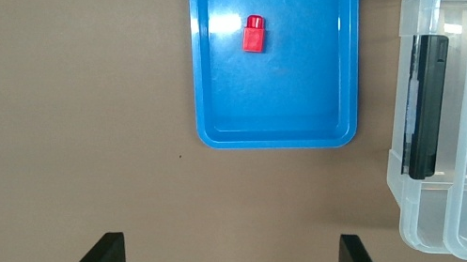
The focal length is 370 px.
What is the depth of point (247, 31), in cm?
57.8
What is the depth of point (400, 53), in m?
0.590
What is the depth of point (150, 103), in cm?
63.5
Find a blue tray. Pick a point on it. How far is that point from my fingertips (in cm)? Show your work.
Where the fingertips would meet: at (231, 256), depth: about 16.4 cm
Blue tray: at (287, 95), depth: about 61.9 cm
Ahead = object depth - fingertip depth = 61.9 - 16.4 = 45.5 cm
Right of the fingertips: about 6.7 cm
Down from the fingertips: about -10.2 cm
Total distance = sqrt(ahead^2 + right^2 + down^2) = sqrt(45.5^2 + 6.7^2 + (-10.2)^2) = 47.1 cm
